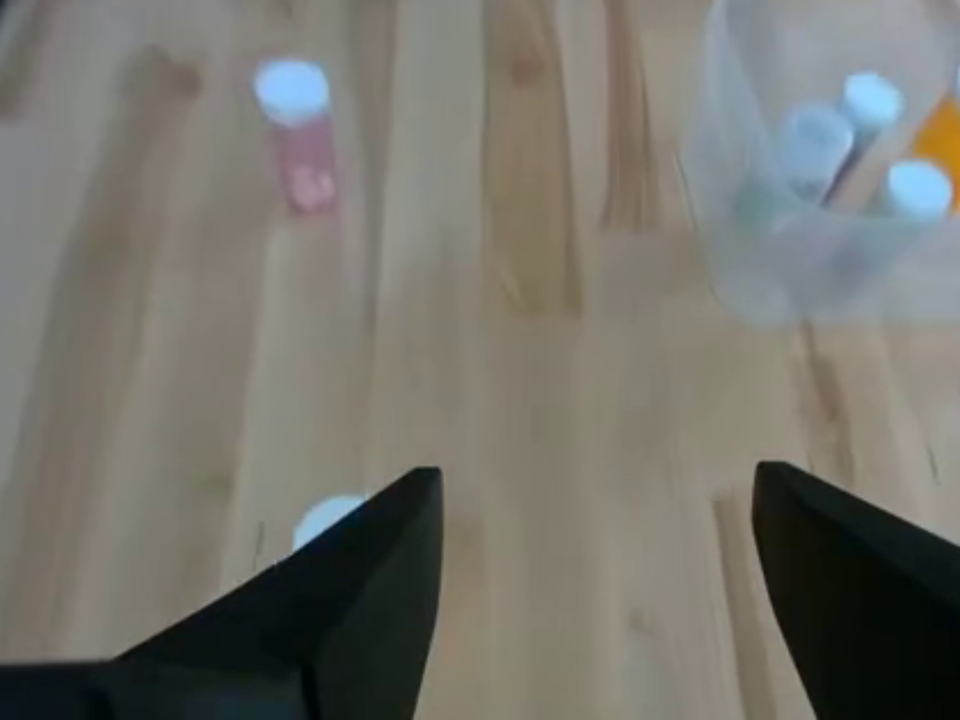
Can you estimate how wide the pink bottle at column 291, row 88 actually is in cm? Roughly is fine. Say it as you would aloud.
Two centimetres
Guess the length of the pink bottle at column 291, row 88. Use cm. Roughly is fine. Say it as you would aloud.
Seven centimetres
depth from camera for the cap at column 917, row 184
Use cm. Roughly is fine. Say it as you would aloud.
Twenty-nine centimetres
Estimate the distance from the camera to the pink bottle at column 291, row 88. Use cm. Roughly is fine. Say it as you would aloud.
Twenty-eight centimetres
